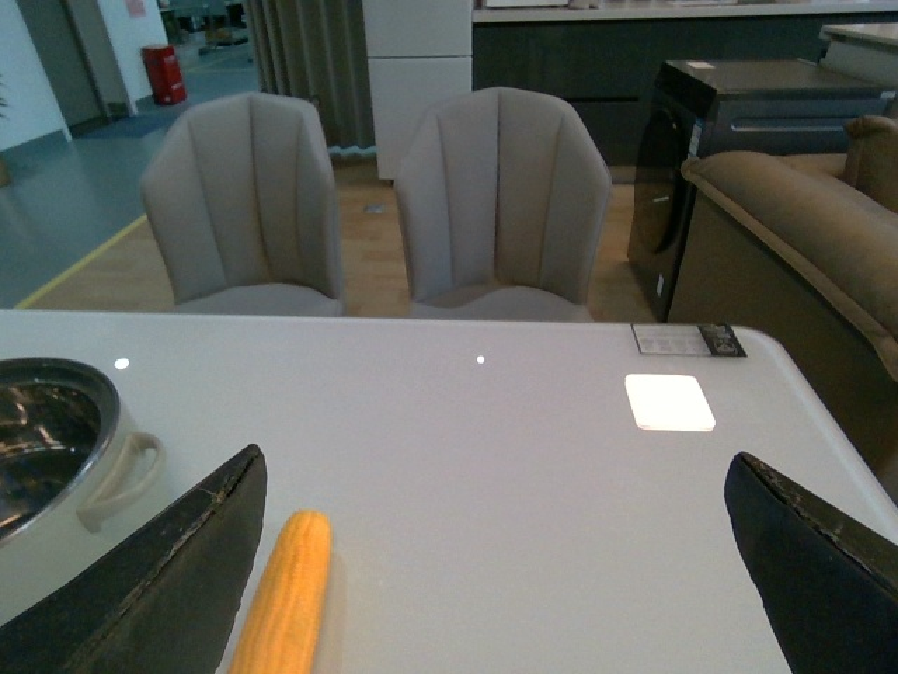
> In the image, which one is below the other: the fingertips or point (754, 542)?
point (754, 542)
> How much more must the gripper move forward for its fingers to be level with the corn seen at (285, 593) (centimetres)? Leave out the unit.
17.2
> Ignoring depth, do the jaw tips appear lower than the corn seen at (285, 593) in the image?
no
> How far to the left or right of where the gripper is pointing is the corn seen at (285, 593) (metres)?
left by 0.123
